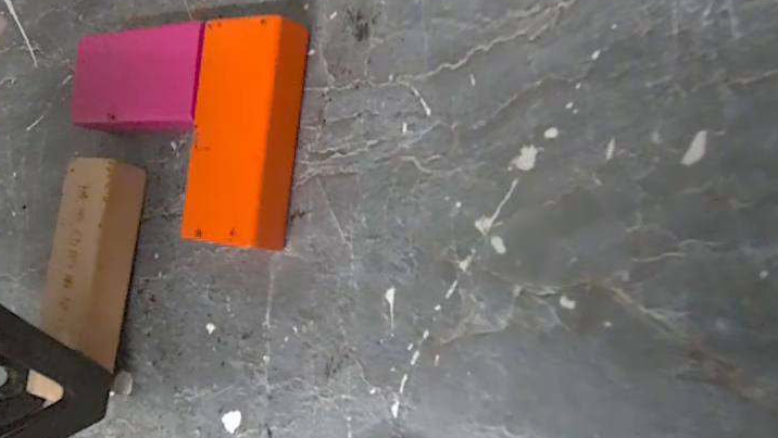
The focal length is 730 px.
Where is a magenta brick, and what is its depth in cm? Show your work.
Position in the image: (136, 71)
Endpoints: (138, 29), (138, 130)
Size in the image = 130 - 29 = 101 px
True size ≈ 3.0 cm
Distance from the camera = focal length · true size / size in the image = 730 · 3.0 / 101 = 21.7 cm
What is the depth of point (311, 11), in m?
0.212
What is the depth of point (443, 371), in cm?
18.1
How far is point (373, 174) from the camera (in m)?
0.196
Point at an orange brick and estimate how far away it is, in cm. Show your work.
Position in the image: (252, 66)
Endpoints: (195, 124), (297, 136)
Size in the image = √((297 - 195)² + (136 - 124)²) = 103 px
True size ≈ 3.0 cm
Distance from the camera = focal length · true size / size in the image = 730 · 3.0 / 103 = 21.3 cm
